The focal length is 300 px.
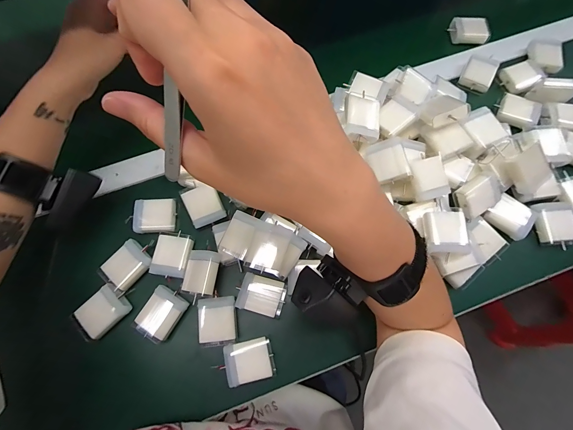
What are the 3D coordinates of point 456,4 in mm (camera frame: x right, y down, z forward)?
(723, -895, 1259)

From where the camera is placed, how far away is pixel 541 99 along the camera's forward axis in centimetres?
41.0

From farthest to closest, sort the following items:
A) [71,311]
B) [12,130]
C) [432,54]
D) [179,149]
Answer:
[432,54] > [71,311] > [12,130] > [179,149]

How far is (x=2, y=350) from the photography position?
29.0 centimetres

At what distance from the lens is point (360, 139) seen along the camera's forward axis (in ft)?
1.136

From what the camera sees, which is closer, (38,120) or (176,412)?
(38,120)

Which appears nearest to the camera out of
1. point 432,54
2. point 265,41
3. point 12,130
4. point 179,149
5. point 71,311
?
point 265,41

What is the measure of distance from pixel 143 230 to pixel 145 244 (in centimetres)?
1.7

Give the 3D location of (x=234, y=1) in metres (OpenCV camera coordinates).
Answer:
(-0.024, -0.099, 0.137)

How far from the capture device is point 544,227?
36.0cm

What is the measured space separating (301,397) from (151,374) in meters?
0.184

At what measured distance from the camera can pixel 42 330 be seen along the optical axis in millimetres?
312

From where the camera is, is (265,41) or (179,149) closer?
(265,41)

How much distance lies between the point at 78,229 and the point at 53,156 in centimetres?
8.4

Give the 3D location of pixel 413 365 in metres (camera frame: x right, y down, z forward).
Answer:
(0.099, 0.118, 0.233)

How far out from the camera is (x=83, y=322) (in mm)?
332

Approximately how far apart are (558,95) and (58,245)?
2.138 feet

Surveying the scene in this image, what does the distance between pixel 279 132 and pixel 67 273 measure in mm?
333

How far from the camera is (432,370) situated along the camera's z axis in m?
0.224

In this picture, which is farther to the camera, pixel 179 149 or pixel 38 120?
pixel 38 120

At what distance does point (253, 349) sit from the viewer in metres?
0.324

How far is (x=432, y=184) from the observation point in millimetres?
338

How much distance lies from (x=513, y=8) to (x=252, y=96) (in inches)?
62.02
